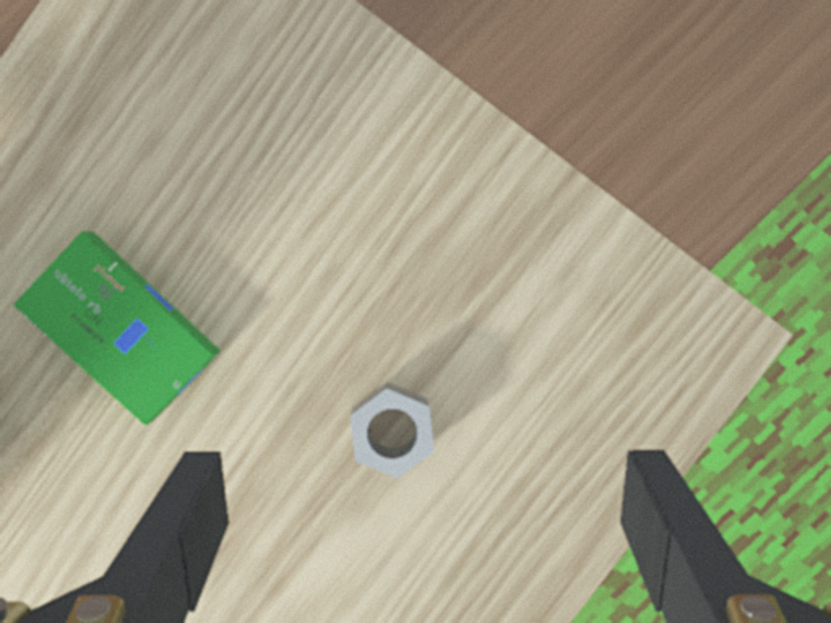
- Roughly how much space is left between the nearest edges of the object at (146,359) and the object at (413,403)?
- 7.2 centimeters
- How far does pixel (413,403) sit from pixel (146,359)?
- 13.0 centimeters
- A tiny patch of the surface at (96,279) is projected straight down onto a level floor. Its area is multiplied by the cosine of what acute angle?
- 0 deg
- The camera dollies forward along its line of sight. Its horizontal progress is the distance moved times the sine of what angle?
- 5 deg
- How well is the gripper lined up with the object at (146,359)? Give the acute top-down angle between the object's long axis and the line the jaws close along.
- 44 deg
